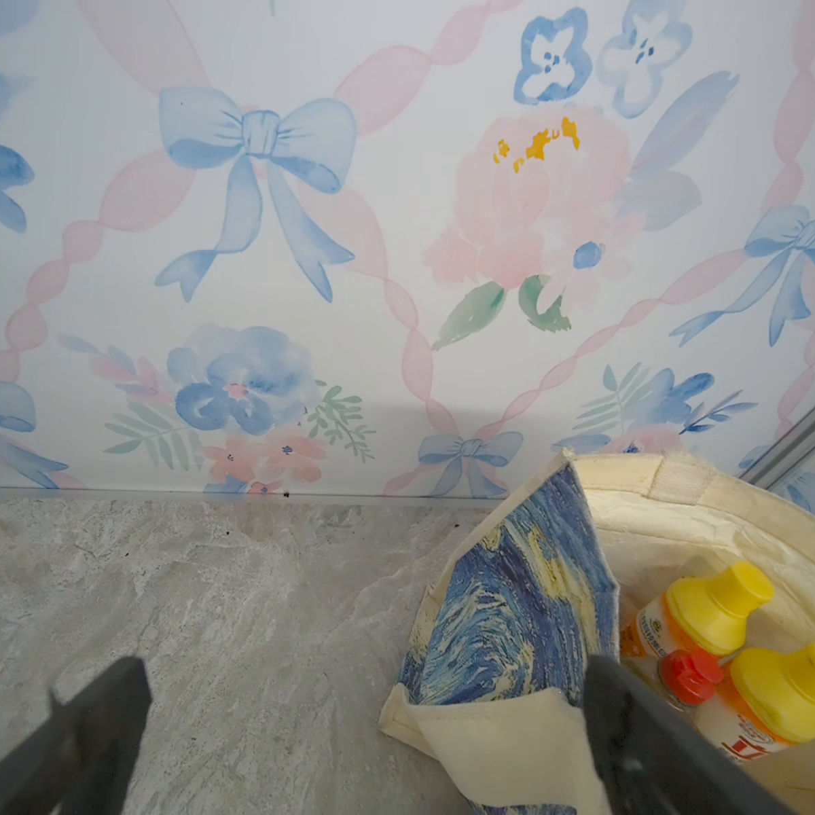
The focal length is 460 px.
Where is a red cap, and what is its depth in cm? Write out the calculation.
Position in the image: (691, 669)
Endpoints: (672, 692), (710, 654)
Apparent span = sqrt((710 - 672)^2 + (692 - 654)^2) = 54 px
Actual span: about 3.5 cm
Depth = focal length * actual span / apparent span = 460 * 3.5 / 54 = 29.8 cm
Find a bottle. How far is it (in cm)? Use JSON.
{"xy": [767, 708], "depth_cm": 30.2}
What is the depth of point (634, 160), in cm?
40.3
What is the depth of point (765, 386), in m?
0.626
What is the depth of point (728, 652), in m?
0.331
